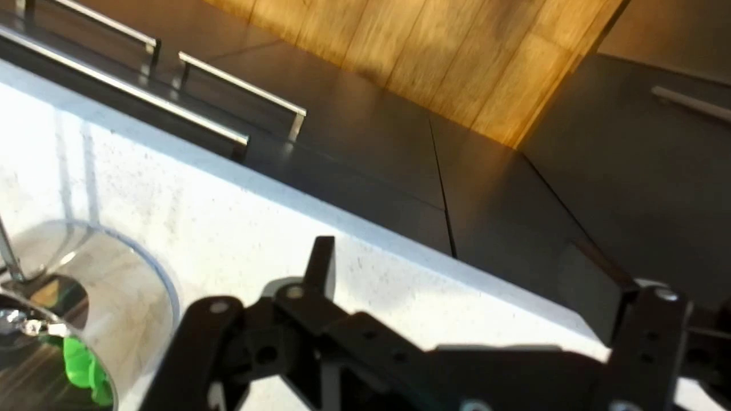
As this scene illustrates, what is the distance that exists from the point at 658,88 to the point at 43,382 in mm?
903

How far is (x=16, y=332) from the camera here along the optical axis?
0.37 m

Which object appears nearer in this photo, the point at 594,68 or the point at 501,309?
the point at 501,309

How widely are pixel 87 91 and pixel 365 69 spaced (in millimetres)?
964

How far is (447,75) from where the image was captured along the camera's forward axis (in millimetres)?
1250

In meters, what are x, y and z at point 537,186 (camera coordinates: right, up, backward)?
(0.381, 0.046, -0.948)

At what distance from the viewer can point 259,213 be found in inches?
13.55

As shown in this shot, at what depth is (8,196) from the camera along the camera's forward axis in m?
0.36

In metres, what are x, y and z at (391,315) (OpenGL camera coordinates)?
(0.021, -0.098, -0.380)

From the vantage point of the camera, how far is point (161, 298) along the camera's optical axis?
14.64 inches

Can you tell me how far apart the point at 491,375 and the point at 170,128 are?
1.279ft

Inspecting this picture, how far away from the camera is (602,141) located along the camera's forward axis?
83.9 centimetres

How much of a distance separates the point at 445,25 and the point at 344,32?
294mm

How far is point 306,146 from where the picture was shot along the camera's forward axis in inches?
21.21

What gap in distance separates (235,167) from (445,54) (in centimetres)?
102.7

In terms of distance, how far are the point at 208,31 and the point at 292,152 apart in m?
0.55

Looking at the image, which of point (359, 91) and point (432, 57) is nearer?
point (359, 91)

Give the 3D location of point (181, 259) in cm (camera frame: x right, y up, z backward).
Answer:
(-16.6, -4.7, -37.2)

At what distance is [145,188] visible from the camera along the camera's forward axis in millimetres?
343

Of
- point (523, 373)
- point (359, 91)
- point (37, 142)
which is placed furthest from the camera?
point (359, 91)

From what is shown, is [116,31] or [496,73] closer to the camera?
[116,31]

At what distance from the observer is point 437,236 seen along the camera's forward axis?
47.9 cm

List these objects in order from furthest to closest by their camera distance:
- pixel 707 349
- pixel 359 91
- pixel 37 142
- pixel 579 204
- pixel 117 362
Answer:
pixel 359 91 → pixel 579 204 → pixel 37 142 → pixel 117 362 → pixel 707 349
